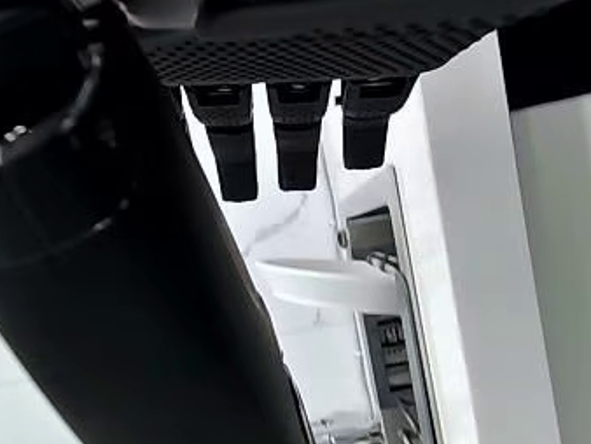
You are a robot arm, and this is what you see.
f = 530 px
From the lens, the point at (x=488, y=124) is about 26.5 cm away.
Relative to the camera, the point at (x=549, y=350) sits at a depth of 28.5 cm.
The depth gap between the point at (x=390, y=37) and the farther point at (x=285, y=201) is 73.8 cm.
